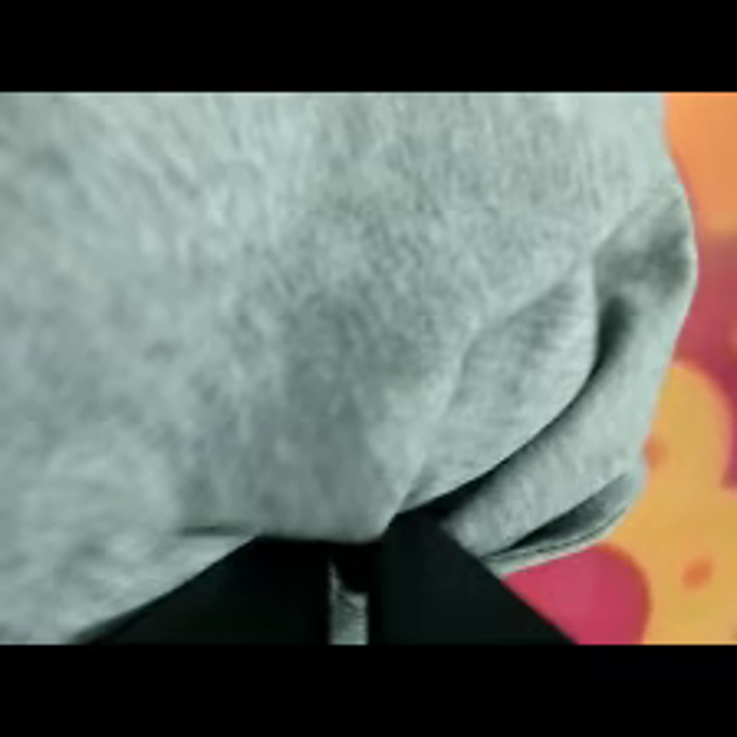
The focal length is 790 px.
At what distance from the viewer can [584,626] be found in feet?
0.73

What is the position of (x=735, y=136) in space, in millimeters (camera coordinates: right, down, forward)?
(94, -59, 190)

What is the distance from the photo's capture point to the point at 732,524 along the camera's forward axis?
0.23 meters

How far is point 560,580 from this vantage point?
0.21 m

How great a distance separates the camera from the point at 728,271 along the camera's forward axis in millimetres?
201

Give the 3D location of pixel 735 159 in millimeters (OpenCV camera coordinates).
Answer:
(95, -54, 192)

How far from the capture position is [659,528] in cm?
22.2

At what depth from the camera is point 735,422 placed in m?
0.22

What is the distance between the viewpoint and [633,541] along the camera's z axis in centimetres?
22.0

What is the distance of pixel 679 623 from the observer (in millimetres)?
236

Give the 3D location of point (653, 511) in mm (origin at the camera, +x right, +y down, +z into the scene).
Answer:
(86, 36, 219)

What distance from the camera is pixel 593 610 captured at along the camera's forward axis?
222 millimetres
